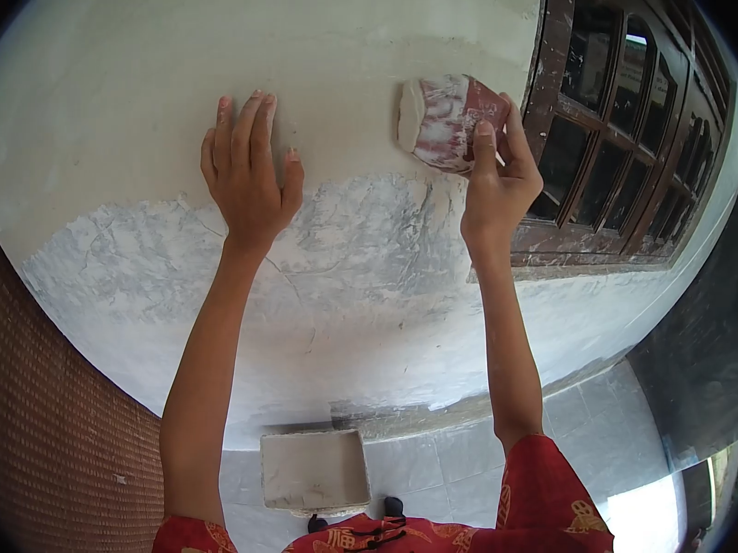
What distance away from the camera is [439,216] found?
350mm

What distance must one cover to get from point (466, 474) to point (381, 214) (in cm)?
146.5

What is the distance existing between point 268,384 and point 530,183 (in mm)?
658

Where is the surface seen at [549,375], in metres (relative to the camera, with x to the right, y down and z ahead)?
(0.853, 0.458, 1.077)

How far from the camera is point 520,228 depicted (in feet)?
1.422

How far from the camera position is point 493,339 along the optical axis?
10.92 inches

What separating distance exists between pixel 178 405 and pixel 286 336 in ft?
0.961

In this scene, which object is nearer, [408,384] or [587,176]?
[587,176]

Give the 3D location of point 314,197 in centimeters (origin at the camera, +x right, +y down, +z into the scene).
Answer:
(-6.0, -8.8, 30.3)

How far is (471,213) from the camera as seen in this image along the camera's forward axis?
0.230 meters

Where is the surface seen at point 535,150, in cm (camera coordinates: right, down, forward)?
(23.8, -18.1, 32.5)

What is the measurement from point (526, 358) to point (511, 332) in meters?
0.045

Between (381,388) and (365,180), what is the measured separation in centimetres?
59.6

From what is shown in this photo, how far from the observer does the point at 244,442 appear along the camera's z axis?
1.077m

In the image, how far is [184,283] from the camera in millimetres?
354

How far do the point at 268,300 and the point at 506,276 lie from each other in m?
0.328

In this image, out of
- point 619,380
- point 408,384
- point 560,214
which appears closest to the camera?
point 560,214

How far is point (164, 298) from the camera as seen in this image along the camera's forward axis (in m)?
0.366

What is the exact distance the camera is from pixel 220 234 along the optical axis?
309 millimetres

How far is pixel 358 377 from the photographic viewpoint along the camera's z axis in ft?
2.141

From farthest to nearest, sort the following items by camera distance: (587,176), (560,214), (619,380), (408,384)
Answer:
(619,380), (408,384), (560,214), (587,176)
